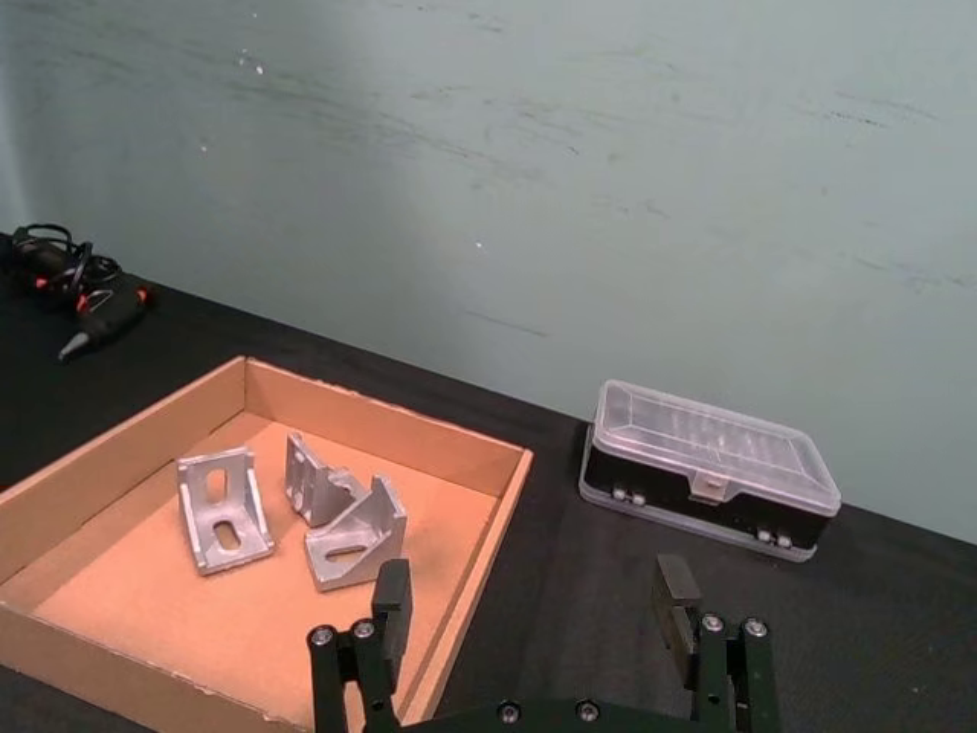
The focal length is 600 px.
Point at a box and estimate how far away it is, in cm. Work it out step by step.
Pixel: (730, 477)
Edge pixels: (588, 436), (838, 508)
Apparent span = √((838 - 588)² + (508 - 436)²) = 260 px
Physical span ≈ 15.8 cm
Depth = focal length · physical span / apparent span = 600 · 15.8 / 260 = 36.5 cm
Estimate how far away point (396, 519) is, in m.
0.278
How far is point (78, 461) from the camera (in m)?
0.277
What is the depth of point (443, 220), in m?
0.729
